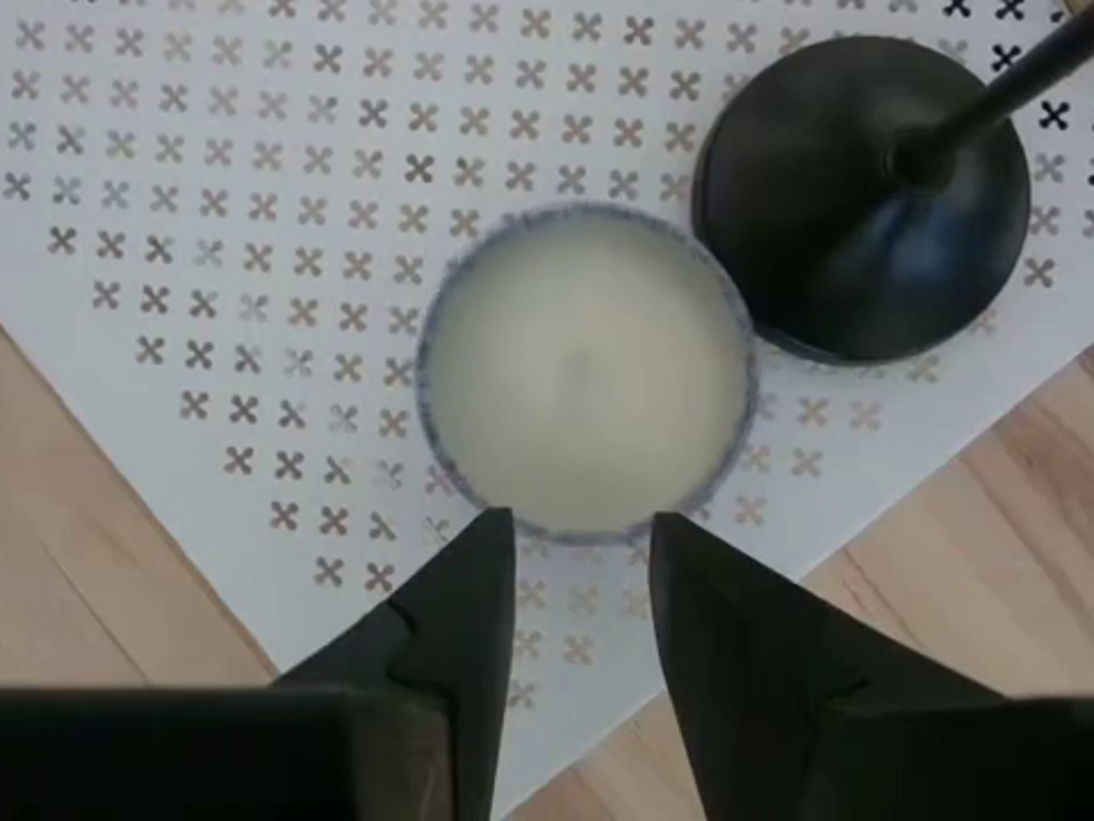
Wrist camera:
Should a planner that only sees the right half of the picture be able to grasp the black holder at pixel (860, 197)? yes
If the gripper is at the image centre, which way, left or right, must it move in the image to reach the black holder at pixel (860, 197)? right
